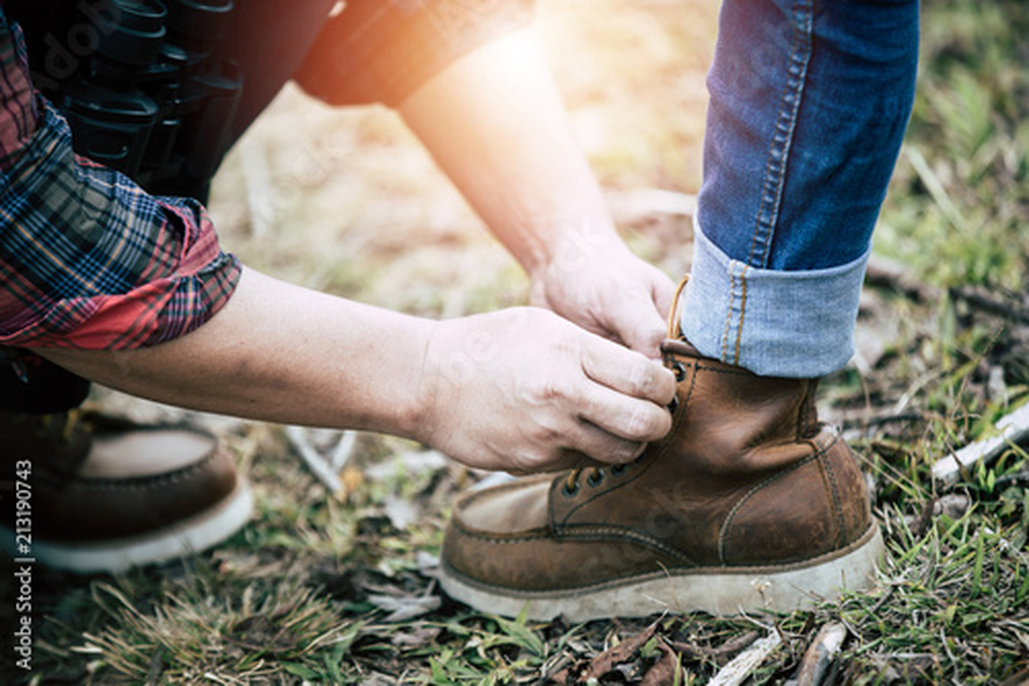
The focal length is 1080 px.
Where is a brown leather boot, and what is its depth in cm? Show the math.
Location: (680, 513)
Opposite edges: (441, 567), (861, 476)
Span in the image = √((861 − 441)² + (567 − 476)²) = 430 px
Actual span ≈ 29.5 cm
Depth = focal length × actual span / span in the image = 1080 × 29.5 / 430 = 74.1 cm
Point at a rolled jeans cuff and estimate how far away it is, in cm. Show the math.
Location: (770, 314)
Opposite edges: (684, 295), (853, 328)
Span in the image = √((853 − 684)² + (328 − 295)²) = 172 px
Actual span ≈ 10.7 cm
Depth = focal length × actual span / span in the image = 1080 × 10.7 / 172 = 67.2 cm
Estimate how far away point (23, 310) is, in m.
0.633
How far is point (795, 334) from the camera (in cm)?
66.8
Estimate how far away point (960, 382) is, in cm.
90.1
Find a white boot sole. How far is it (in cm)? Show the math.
Location: (686, 590)
Opposite edges: (447, 594), (875, 569)
Span in the image = √((875 − 447)² + (594 − 569)²) = 429 px
Actual span ≈ 29.7 cm
Depth = focal length × actual span / span in the image = 1080 × 29.7 / 429 = 74.8 cm
